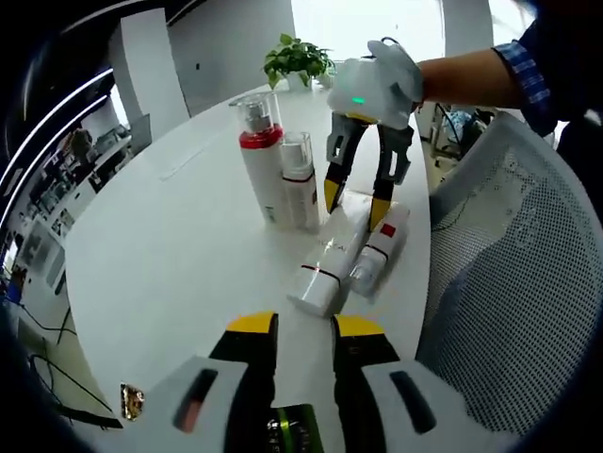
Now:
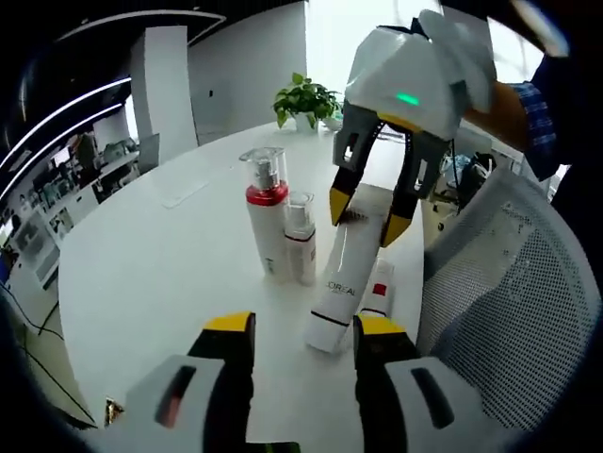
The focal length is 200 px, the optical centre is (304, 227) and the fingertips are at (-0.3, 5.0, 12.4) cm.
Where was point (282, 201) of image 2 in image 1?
[277, 142]
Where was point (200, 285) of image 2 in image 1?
[201, 247]
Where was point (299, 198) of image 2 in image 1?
[294, 137]
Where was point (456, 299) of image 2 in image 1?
[462, 246]
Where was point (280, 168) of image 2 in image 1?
[272, 111]
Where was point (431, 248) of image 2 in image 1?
[435, 193]
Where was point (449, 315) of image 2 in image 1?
[458, 263]
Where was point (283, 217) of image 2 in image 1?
[279, 158]
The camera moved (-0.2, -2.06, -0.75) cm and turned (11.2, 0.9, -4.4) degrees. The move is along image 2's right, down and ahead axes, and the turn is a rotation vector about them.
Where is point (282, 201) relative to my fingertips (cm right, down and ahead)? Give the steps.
Match in image 1: (277, 142)
Lens distortion: too large to triangulate
Estimated depth ≈ 19.1 cm
Right of the camera = (x − centre x) × depth / focal length = (282 − 304) × 19.1 / 200 = -2.1 cm
Down from the camera = (y − centre y) × depth / focal length = (201 − 227) × 19.1 / 200 = -2.5 cm
From the fingertips = (right, down, depth) − fingertips = (-2.1, -2.5, 19.1) − (-0.3, 5.0, 12.4) = (-1.8, -7.5, 6.7) cm
Between the fingers? no
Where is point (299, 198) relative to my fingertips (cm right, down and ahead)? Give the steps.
Match in image 1: (294, 137)
Lens distortion: too large to triangulate
Estimated depth ≈ 19.0 cm
Right of the camera = (x − centre x) × depth / focal length = (299 − 304) × 19.0 / 200 = -0.5 cm
Down from the camera = (y − centre y) × depth / focal length = (198 − 227) × 19.0 / 200 = -2.8 cm
From the fingertips = (right, down, depth) − fingertips = (-0.5, -2.8, 19.0) − (-0.3, 5.0, 12.4) = (-0.2, -7.8, 6.6) cm
Between the fingers? no
